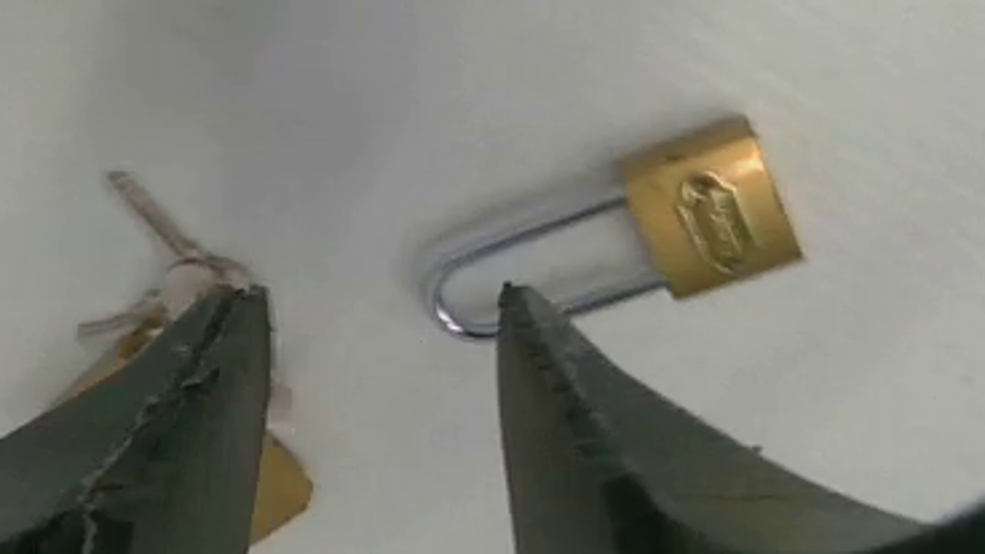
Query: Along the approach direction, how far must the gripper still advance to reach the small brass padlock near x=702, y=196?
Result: approx. 4.2 centimetres
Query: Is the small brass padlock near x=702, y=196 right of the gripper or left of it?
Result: right
